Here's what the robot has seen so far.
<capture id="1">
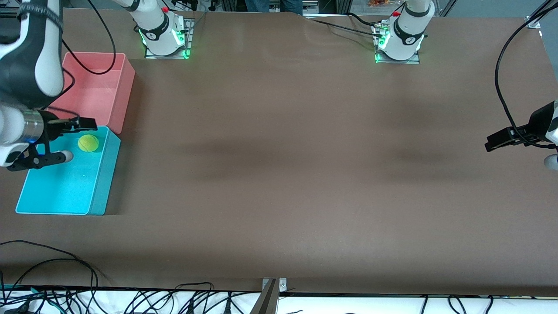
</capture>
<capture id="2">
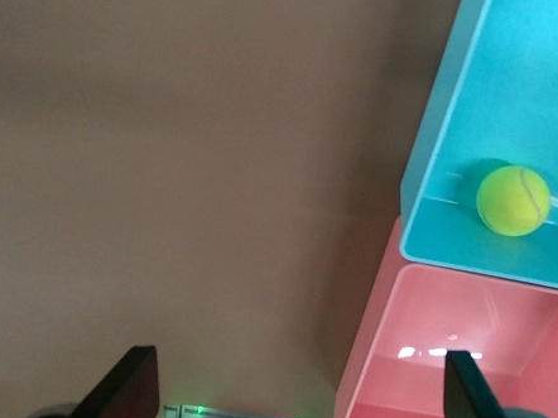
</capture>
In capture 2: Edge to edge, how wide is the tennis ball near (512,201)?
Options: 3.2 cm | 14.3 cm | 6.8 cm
6.8 cm
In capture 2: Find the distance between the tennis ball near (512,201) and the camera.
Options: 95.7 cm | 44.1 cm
44.1 cm
